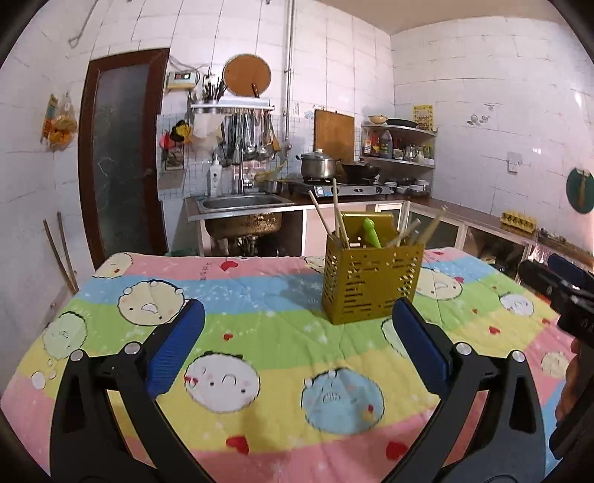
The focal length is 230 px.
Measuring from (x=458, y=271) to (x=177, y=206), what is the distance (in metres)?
1.616

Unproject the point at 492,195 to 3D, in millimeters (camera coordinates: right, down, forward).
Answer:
(1672, -346, 1410)

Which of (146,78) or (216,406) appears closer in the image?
(216,406)

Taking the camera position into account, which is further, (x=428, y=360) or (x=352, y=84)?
(x=352, y=84)

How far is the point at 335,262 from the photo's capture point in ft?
1.109

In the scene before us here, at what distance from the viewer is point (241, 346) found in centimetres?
29.0

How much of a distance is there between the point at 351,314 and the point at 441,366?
11.97 inches

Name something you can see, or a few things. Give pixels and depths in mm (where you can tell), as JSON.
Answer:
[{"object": "steel sink", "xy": [243, 203]}, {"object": "cartoon-print table cover", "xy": [260, 297], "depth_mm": 404}, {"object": "pot", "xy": [319, 165], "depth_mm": 1449}, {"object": "yellow perforated utensil holder", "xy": [371, 284], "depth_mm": 336}, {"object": "green-handled utensil", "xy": [372, 232], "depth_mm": 372}, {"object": "dark door", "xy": [119, 156], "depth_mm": 1149}]

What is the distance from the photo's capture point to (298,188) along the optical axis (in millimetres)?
1524

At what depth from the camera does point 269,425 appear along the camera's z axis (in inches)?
6.98

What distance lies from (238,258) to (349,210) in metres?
1.099

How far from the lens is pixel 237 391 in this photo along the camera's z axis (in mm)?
218

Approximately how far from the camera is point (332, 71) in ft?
5.490

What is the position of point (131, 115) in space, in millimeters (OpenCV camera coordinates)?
(-1124, -824, 1095)

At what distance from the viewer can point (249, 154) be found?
4.864 ft

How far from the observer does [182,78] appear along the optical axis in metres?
1.134

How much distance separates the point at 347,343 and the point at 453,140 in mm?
2194

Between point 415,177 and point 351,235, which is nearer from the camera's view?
point 351,235
